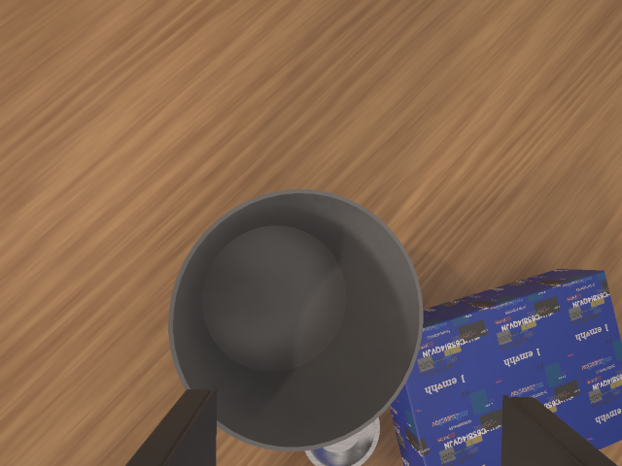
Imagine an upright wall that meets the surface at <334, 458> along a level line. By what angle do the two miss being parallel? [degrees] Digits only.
53
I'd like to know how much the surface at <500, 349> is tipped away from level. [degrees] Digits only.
0
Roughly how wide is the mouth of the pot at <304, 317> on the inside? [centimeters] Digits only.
11.6
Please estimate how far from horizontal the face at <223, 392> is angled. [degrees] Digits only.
86
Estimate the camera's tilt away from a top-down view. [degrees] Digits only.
13
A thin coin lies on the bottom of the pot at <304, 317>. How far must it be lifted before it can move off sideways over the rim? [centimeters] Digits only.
9.2
